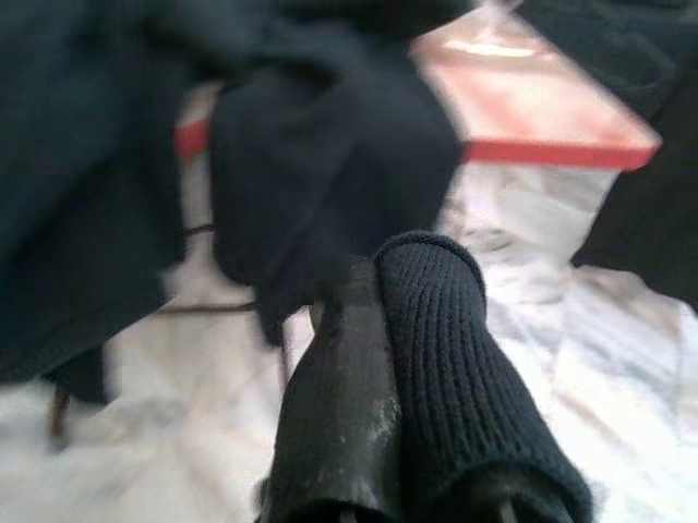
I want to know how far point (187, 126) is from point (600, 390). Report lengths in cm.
107.7 cm
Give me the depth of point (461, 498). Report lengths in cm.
7.4 cm
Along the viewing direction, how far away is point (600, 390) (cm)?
99.7 cm
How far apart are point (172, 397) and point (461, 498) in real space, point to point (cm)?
85.6 cm
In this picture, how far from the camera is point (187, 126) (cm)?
23.1 cm
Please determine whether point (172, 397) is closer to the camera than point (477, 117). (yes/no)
no
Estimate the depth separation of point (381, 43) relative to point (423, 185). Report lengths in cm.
4.7 cm
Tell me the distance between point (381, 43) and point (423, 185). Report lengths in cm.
11.8 cm
